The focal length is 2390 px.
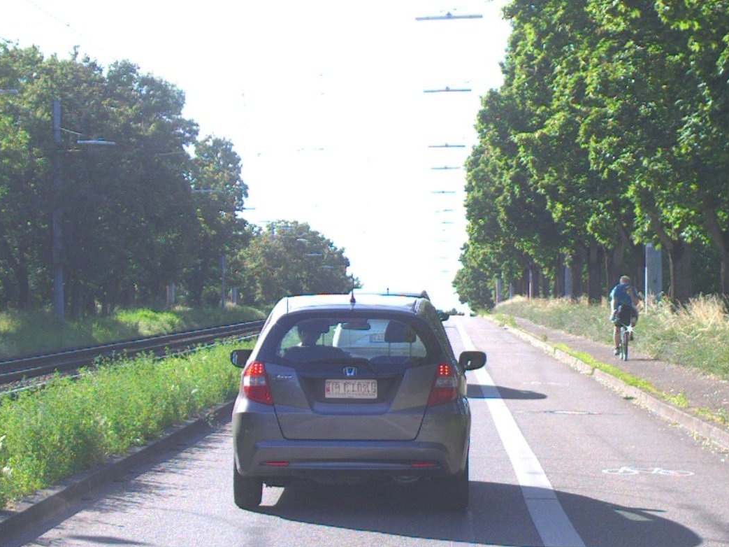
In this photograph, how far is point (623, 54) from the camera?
48.4m

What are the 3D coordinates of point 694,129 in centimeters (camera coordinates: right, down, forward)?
(648, -280, 4715)

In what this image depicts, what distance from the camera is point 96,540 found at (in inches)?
586

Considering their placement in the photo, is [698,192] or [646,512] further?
[698,192]

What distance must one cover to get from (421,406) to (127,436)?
193 inches

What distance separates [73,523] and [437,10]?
42039 mm

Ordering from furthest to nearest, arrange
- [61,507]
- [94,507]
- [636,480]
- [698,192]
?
[698,192], [636,480], [94,507], [61,507]

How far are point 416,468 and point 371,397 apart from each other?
21.8 inches

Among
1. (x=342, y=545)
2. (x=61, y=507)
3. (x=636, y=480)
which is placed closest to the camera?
(x=342, y=545)

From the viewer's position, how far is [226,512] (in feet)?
53.5

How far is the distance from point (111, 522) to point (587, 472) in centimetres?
600

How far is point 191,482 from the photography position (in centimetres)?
1922

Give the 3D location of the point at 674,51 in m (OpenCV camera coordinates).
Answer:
(5.22, -3.72, 40.54)

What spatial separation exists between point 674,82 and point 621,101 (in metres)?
9.06

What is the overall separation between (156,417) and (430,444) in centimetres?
655

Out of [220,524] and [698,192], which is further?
[698,192]

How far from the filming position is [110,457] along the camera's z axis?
1881cm

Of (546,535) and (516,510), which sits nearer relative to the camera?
(546,535)

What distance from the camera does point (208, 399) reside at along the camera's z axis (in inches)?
1040

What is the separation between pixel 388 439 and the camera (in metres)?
15.7

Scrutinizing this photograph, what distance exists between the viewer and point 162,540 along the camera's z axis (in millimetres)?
14821

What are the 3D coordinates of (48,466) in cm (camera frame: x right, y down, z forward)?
(-224, 136, 1696)

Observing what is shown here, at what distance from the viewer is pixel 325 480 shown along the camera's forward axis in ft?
51.6
